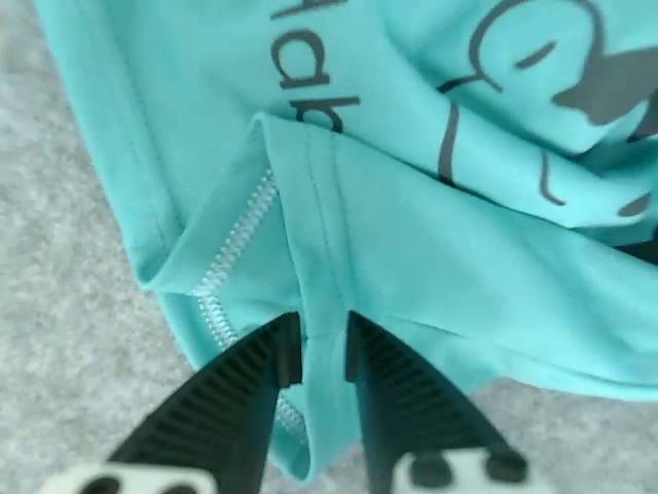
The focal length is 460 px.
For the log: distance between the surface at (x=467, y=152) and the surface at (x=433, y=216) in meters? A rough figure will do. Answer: 0.02
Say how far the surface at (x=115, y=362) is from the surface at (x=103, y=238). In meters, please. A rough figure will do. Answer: 0.05
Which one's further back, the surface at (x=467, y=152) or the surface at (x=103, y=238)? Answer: surface at (x=103, y=238)
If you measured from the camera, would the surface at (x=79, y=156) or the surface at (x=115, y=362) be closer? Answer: surface at (x=79, y=156)
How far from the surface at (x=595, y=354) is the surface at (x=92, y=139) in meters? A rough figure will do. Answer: 0.16
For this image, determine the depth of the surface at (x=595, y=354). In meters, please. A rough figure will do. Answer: 0.13
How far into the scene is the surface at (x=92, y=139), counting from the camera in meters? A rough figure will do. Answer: 0.13
